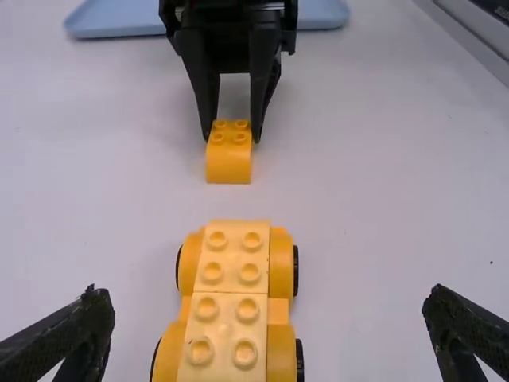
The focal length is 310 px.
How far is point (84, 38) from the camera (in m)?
0.402
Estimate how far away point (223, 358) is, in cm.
11.4
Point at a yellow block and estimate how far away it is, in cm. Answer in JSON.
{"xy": [231, 139], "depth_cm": 22.3}
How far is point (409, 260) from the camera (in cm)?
18.1
